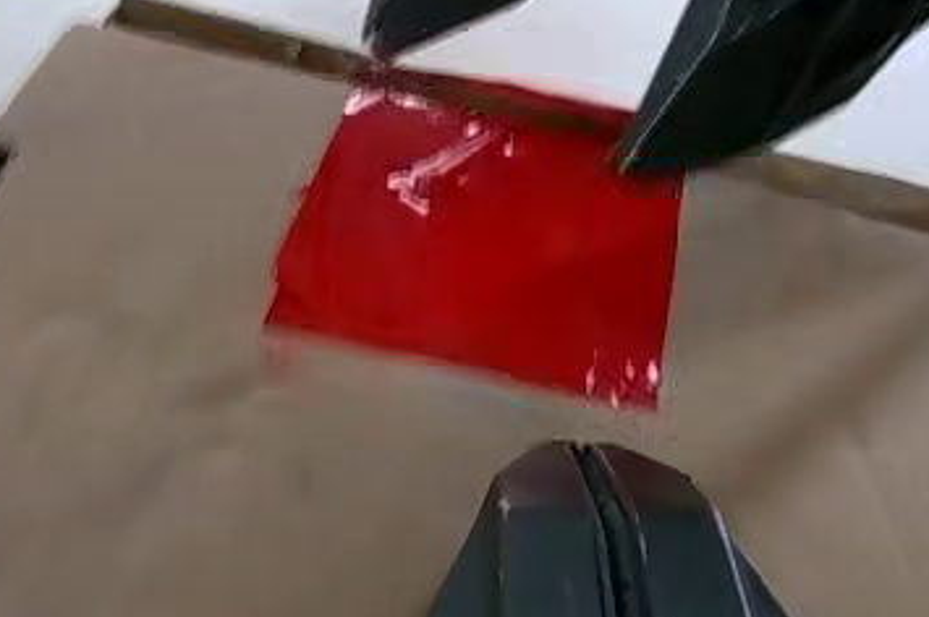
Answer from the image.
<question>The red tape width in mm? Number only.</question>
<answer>45</answer>
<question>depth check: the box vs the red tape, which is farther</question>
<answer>red tape</answer>
